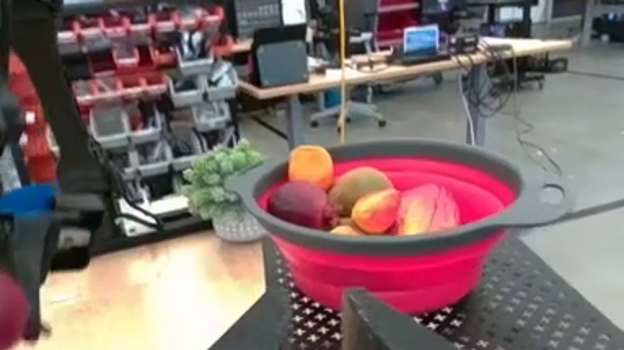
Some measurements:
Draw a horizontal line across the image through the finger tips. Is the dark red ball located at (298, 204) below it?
no
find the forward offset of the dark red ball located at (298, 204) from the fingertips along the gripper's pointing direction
approx. 25.1 centimeters
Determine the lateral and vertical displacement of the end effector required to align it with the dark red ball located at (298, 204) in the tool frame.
right by 1.5 centimeters / down by 6.4 centimeters
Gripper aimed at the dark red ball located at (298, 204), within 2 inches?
no
